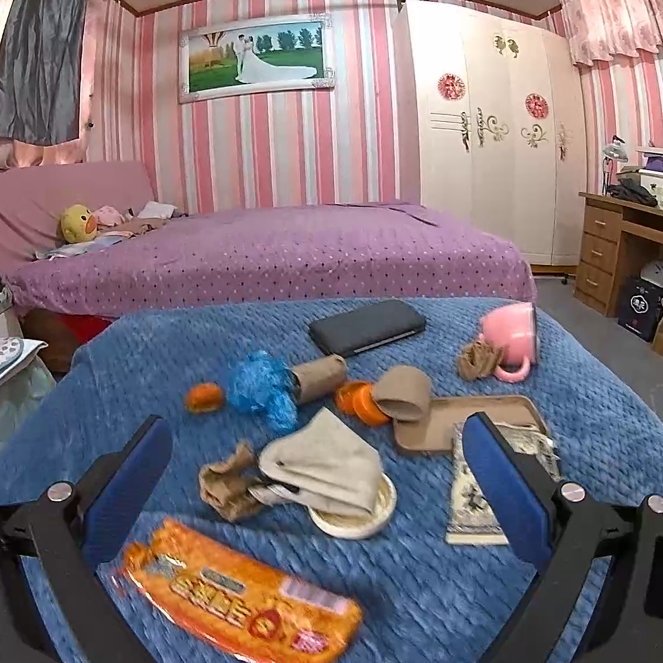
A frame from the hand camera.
Q1. With image rows numbered from the top starting at zero, is the row number of the orange snack wrapper at pixel (262, 616) larger than that of the brown cardboard tube at pixel (319, 377)?
A1. yes

Q2. Assuming they are the same real size, which would fill more of this camera's frame, the orange snack wrapper at pixel (262, 616) or the brown cardboard tube at pixel (319, 377)?
A2. the orange snack wrapper

Q3. If rows were numbered upward starting from the bottom edge, which of the brown cardboard tube at pixel (319, 377) or the orange snack wrapper at pixel (262, 616) would be in a higher-numbered row?
A3. the brown cardboard tube

